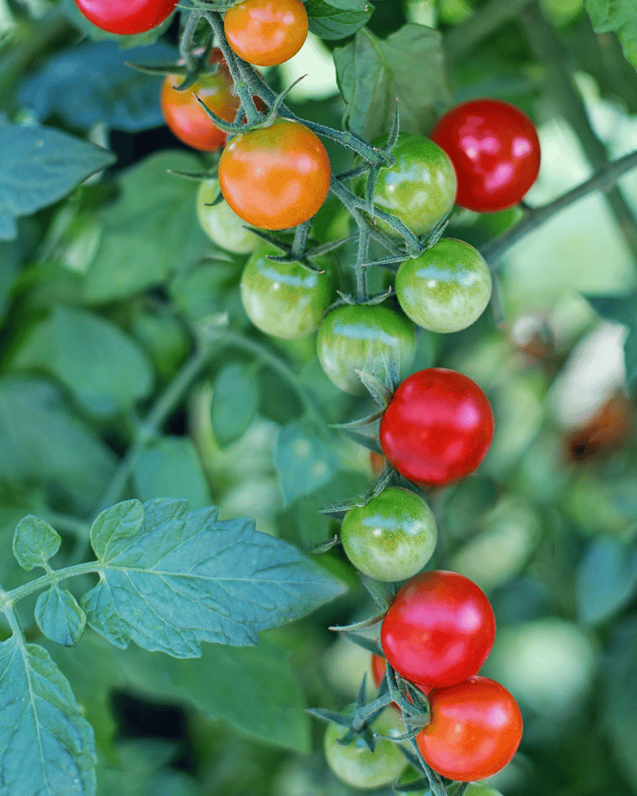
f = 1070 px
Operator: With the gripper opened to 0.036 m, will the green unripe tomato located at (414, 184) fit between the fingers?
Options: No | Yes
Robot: Yes
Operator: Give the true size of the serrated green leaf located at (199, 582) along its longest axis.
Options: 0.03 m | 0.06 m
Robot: 0.06 m
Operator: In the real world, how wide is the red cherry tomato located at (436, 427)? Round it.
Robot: 0.03 m
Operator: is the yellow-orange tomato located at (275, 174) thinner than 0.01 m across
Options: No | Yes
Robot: No
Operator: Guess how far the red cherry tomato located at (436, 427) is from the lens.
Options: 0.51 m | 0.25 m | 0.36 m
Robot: 0.25 m
